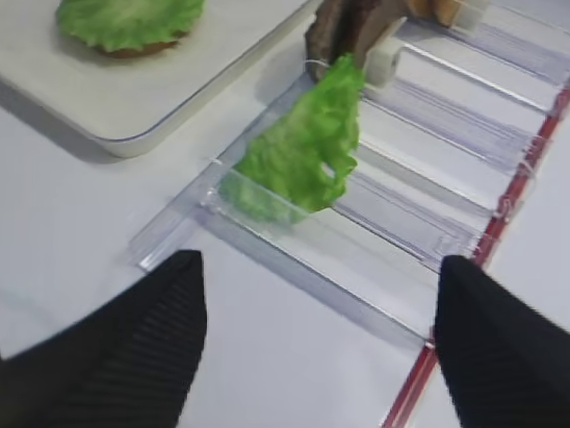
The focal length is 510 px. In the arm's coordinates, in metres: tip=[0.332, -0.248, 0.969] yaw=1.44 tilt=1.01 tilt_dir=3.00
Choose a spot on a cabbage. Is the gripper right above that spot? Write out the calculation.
Cabbage: pixel (306, 143)
Spot straight below the gripper: (315, 420)
Offset right in the image ≈ -0.009 m
Offset up in the image ≈ 0.134 m
Image right, in the arm's axes = (cos(yaw), sin(yaw)) = (cos(1.44), sin(1.44)) = (0.130, 0.991)
Image up, in the arm's axes = (-sin(yaw), cos(yaw)) = (-0.991, 0.130)
Move = offset right * image right + offset up * image up = -0.009 * (0.130, 0.991) + 0.134 * (-0.991, 0.130) = (-0.134, 0.009) m
Goal = tip + move = (0.332, -0.248) + (-0.134, 0.009) = (0.198, -0.239) m
Distance to move = sqrt((-0.134)^2 + 0.009^2) = 0.134 m
Lined up (within 0.02 m)? 0.134 >= 0.02, so no
